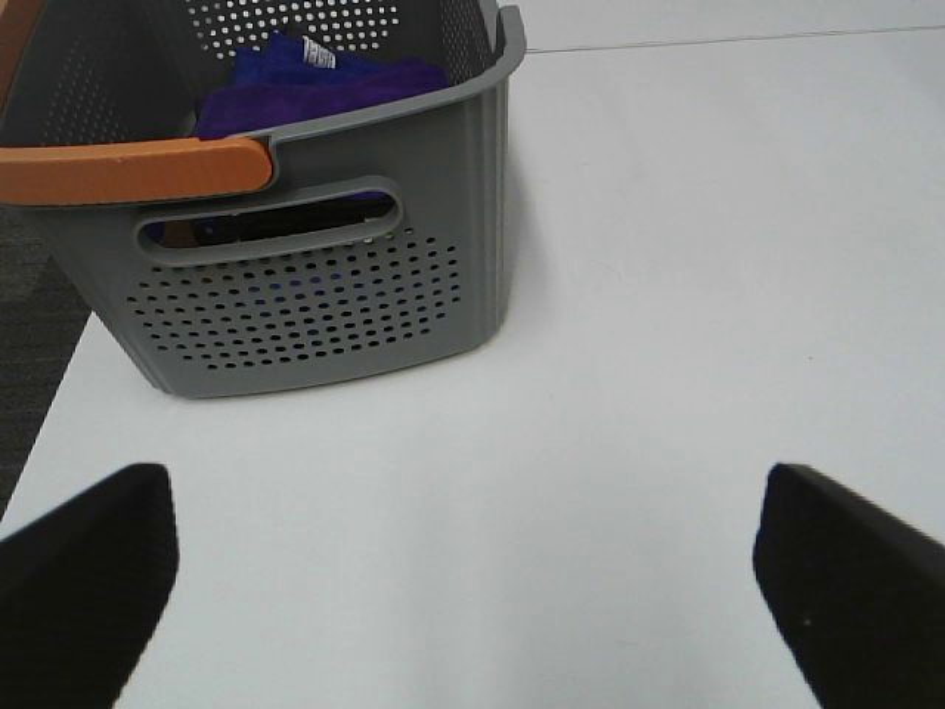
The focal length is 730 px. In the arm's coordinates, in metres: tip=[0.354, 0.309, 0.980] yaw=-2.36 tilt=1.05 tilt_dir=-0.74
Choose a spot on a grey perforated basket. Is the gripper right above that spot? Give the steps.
Grey perforated basket: pixel (318, 296)
Where the gripper would land: below the image
Offset right in the image ≈ -0.086 m
Offset up in the image ≈ 0.193 m
Image right, in the arm's axes = (cos(yaw), sin(yaw)) = (cos(-2.36), sin(-2.36)) = (-0.710, -0.704)
Image up, in the arm's axes = (-sin(yaw), cos(yaw)) = (0.704, -0.710)
Move = offset right × image right + offset up × image up = -0.086 × (-0.710, -0.704) + 0.193 × (0.704, -0.710) = (0.197, -0.076) m
Target = tip + move = (0.354, 0.309) + (0.197, -0.076) = (0.551, 0.233) m
Distance to move = √(0.197² + (-0.076)²) = 0.211 m
Lined up (within 0.02 m)? 0.211 ≥ 0.02, so no
